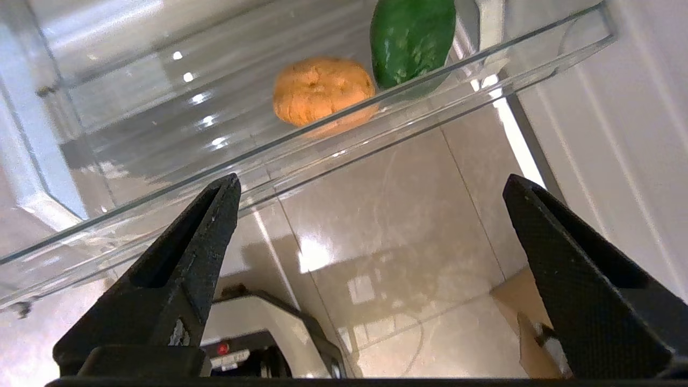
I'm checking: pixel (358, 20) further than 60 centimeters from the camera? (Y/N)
N.
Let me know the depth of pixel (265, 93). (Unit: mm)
395 millimeters.
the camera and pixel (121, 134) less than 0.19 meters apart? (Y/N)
N.
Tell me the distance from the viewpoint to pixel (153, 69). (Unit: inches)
15.5 inches.
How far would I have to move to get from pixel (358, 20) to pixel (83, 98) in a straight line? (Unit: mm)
327 millimeters.
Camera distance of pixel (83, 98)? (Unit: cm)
38.9 centimeters.
